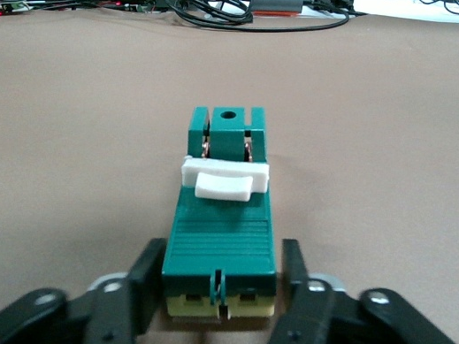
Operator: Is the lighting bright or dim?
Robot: Bright and even
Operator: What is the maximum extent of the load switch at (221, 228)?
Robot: It comes to about 10.8 cm.
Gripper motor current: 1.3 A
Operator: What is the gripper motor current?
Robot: 1.3 A
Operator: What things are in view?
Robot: Green and white switch, black gripper fingers, cables, tabletop
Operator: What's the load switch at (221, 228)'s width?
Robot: I'd estimate 4.2 cm.
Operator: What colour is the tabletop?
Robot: The tabletop is beige.
